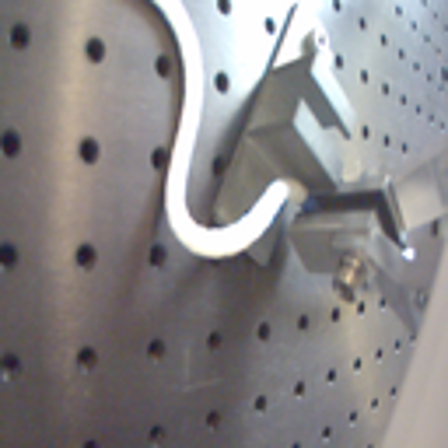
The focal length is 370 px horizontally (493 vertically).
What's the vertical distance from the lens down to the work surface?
Around 11.4 cm.
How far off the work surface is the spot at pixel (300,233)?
Around 2.4 cm.
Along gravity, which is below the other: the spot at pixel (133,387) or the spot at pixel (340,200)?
The spot at pixel (133,387).
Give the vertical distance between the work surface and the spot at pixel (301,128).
Around 2.8 cm.
